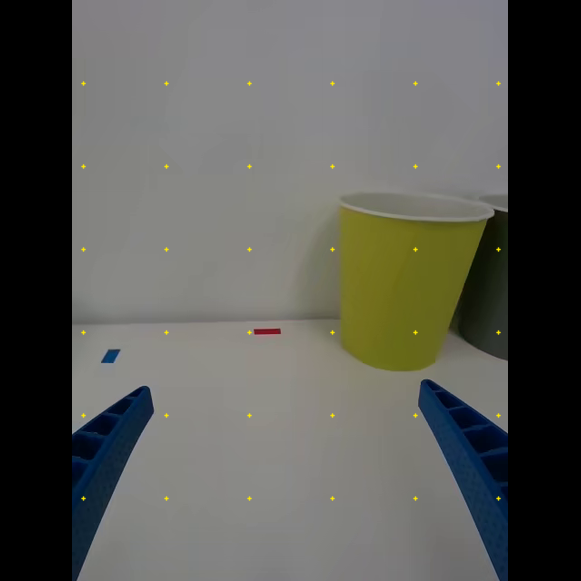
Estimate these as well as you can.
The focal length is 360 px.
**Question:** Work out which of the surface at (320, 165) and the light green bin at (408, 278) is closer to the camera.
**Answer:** The light green bin at (408, 278) is in front.

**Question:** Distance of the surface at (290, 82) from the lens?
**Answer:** Roughly 50.6 cm.

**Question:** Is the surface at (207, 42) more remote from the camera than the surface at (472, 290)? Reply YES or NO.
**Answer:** NO

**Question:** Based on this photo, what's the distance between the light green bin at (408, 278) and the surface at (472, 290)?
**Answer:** Close to 20.1 cm.

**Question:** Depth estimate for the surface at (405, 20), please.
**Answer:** Maybe 49.2 cm.

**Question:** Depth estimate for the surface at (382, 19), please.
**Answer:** It's about 48.8 cm away.

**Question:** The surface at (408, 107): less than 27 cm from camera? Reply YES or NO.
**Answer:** NO

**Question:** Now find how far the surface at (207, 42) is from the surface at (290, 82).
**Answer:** The distance is about 12.3 cm.

